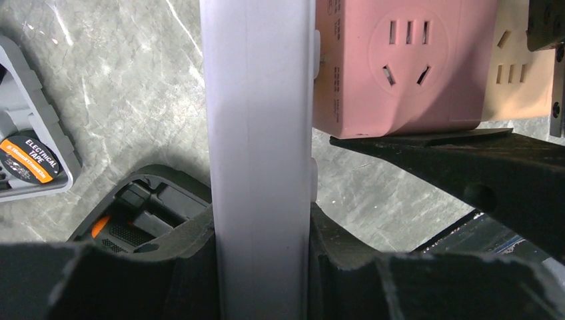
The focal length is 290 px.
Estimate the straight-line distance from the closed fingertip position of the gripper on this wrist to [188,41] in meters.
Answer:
0.14

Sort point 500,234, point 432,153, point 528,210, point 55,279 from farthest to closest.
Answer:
point 500,234 → point 432,153 → point 528,210 → point 55,279

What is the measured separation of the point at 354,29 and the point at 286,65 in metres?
0.04

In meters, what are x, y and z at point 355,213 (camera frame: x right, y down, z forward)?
(0.075, 0.053, 0.292)

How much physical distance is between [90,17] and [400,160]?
0.740 feet

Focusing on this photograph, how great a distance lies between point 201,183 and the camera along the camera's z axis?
260 mm

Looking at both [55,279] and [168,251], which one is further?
[168,251]

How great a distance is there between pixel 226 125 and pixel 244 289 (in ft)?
0.17

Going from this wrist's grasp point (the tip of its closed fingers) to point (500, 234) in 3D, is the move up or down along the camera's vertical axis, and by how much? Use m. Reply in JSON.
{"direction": "down", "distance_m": 0.063}

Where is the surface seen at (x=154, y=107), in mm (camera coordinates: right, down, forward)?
(-103, -44, 231)

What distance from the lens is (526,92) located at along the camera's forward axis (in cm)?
12.3

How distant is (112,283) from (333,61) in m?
0.09

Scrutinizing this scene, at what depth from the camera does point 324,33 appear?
0.10m

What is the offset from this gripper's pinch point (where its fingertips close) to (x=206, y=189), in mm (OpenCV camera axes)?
(-61, 7, 109)

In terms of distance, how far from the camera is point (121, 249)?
0.25 meters

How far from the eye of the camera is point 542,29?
104 mm

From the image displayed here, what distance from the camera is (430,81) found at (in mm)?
104

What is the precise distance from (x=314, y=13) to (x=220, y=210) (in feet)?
0.20

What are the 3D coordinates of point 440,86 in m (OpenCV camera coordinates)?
(0.059, -0.028, 0.106)

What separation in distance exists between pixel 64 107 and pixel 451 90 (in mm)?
265

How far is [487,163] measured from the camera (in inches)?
2.96

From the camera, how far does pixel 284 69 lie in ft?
0.25

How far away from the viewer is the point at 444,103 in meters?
0.11

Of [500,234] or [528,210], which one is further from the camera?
[500,234]

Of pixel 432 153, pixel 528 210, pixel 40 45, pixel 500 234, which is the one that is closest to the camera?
pixel 528 210

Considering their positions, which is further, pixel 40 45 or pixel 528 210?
pixel 40 45

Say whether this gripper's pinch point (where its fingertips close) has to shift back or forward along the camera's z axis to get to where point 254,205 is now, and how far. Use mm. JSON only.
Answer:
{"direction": "back", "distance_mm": 65}
